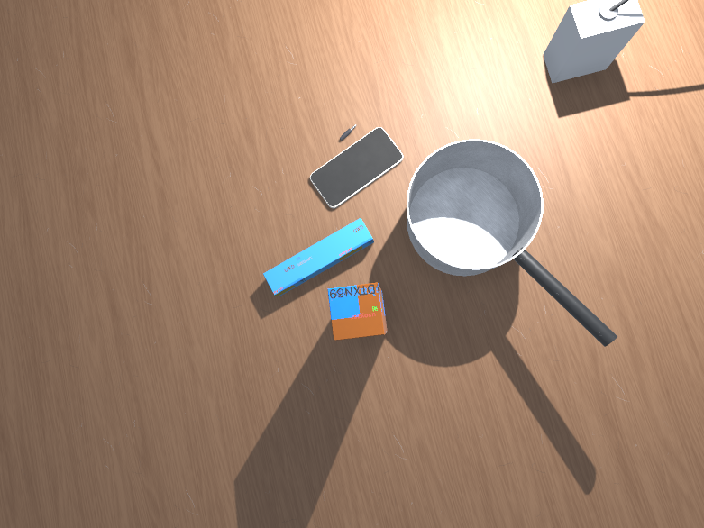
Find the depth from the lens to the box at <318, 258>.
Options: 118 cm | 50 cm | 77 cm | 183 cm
77 cm
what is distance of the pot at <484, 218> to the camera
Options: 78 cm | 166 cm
78 cm
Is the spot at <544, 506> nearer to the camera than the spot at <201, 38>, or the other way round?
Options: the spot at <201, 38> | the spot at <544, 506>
the spot at <544, 506>
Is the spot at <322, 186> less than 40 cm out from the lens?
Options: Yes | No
No
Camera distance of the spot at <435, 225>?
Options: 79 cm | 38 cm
79 cm
